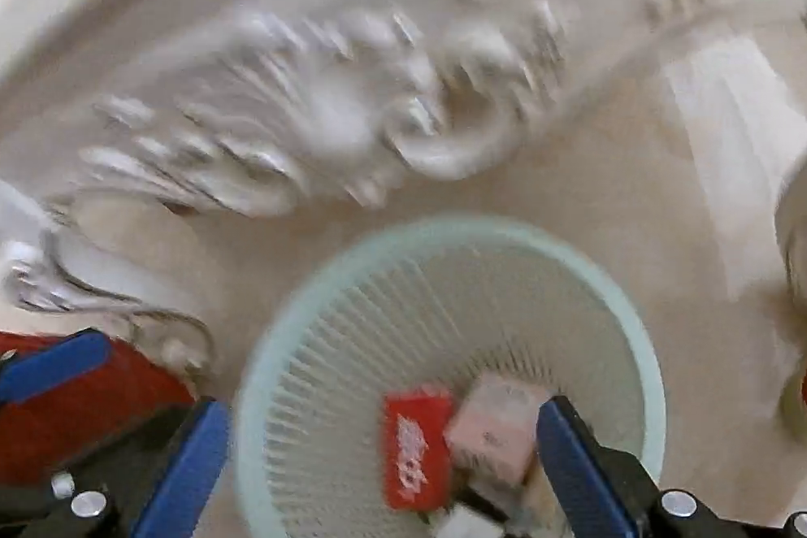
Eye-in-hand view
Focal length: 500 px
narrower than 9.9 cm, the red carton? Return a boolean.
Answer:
true
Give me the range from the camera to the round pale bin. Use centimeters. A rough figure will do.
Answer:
38 cm
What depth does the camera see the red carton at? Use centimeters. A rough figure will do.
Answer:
39 cm
